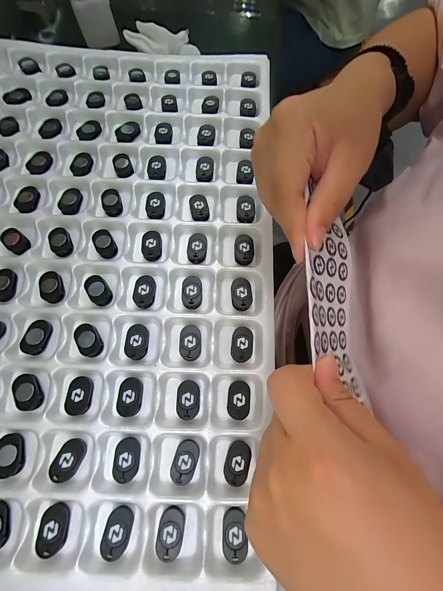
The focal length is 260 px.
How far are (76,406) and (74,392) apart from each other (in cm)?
1.1

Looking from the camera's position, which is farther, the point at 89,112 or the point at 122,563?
the point at 89,112

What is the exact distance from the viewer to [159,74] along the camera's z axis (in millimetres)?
314

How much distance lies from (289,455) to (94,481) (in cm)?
16.1

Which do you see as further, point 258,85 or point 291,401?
point 258,85

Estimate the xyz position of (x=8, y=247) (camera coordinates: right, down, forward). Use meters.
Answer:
(-0.194, -0.044, 0.239)

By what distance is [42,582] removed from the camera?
0.170 metres

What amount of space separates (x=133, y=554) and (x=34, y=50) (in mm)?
499

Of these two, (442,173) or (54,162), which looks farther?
(54,162)

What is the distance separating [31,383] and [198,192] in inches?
8.77

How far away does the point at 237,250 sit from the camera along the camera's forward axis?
0.243 meters

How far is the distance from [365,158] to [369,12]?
80.2 cm

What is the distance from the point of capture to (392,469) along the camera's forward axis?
0.102 metres

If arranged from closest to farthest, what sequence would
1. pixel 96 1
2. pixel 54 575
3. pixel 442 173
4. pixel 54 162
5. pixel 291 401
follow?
pixel 291 401 → pixel 54 575 → pixel 442 173 → pixel 54 162 → pixel 96 1

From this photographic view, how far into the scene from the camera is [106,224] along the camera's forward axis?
0.248 m

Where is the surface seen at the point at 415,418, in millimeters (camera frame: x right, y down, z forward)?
(126, 80, 171)

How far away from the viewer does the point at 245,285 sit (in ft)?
0.770

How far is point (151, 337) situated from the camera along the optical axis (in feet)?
0.745

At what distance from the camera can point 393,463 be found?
10.5cm

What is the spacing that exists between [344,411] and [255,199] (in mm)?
204

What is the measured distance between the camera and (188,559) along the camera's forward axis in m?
0.181

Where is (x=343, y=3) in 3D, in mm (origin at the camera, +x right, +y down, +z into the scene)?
(273, -654, 590)

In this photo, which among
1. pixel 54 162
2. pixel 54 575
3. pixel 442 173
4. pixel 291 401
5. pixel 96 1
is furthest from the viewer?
pixel 96 1
